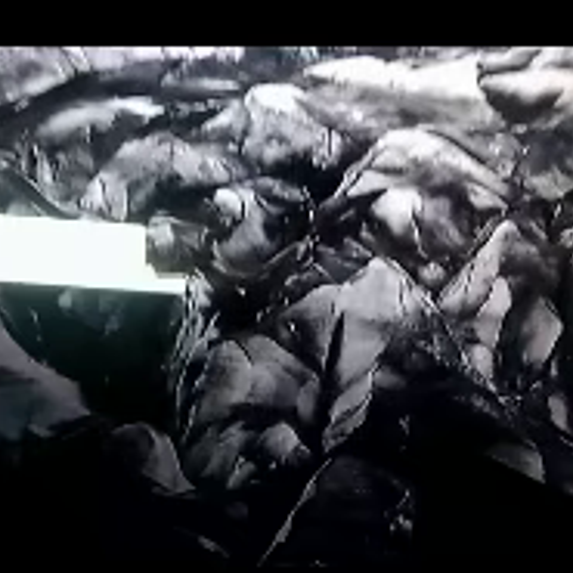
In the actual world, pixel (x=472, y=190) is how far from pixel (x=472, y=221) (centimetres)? 1.5 cm.
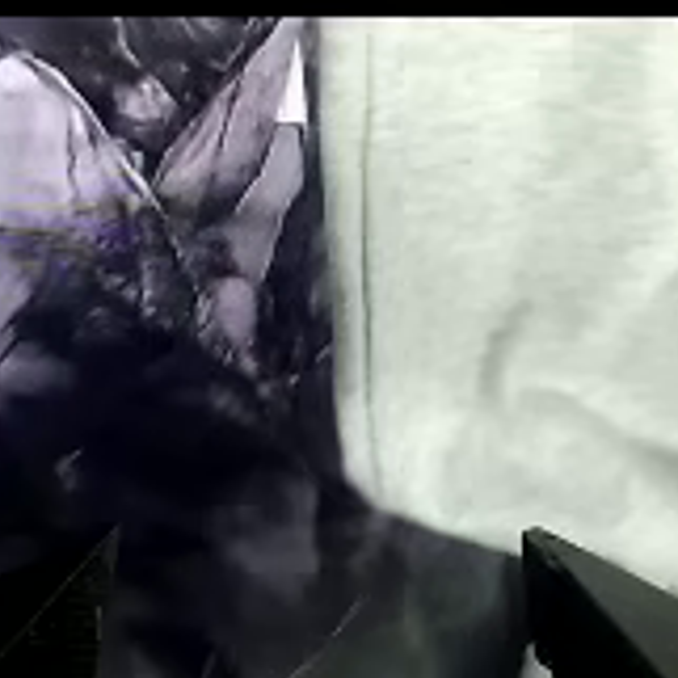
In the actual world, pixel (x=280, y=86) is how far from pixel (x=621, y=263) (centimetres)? 13.6 cm.
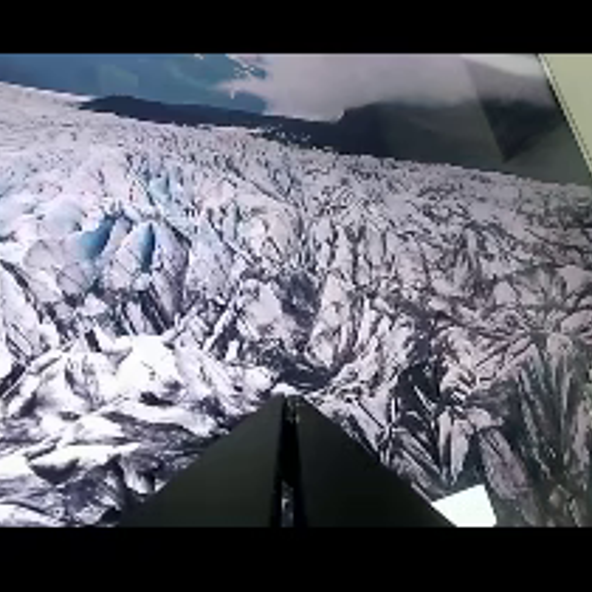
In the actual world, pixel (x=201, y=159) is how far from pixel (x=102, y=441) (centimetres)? 31.8 cm.
